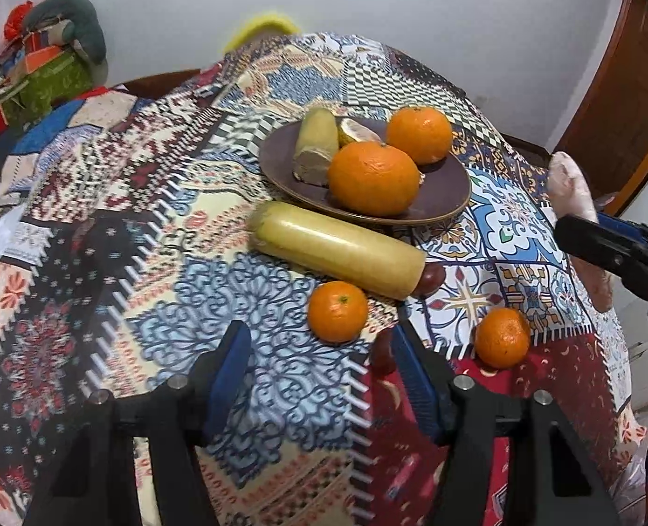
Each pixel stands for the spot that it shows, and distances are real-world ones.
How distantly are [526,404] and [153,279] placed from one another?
190 millimetres

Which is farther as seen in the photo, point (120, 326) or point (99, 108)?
point (99, 108)

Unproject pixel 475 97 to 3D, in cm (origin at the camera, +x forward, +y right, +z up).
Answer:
(136.8, 94.1, 101.3)

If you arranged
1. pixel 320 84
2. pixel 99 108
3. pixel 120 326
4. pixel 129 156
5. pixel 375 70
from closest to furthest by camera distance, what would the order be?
pixel 120 326, pixel 129 156, pixel 320 84, pixel 375 70, pixel 99 108

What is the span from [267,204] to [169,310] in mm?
86

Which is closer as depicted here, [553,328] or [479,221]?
[553,328]

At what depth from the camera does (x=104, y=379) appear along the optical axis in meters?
0.109

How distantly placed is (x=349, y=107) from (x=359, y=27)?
115.6cm

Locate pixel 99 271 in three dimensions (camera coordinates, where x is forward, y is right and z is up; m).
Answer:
(0.143, -0.144, -0.007)

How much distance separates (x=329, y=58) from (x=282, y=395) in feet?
1.728

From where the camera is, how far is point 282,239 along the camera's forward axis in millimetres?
165

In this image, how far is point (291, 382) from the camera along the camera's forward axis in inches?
5.42

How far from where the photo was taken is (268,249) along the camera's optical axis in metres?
0.169

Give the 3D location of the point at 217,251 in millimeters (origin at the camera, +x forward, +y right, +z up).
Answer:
(173, -68, 7)

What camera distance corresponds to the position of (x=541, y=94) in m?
1.274

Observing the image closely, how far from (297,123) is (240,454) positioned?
29.0 cm

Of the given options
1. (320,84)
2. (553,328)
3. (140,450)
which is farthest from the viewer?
(320,84)

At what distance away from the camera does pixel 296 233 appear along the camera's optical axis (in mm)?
166

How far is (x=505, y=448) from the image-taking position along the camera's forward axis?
116 mm

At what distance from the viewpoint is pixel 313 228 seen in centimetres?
16.7

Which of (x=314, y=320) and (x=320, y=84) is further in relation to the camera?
(x=320, y=84)

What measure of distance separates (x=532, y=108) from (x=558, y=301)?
2060mm

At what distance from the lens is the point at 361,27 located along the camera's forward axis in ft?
3.357
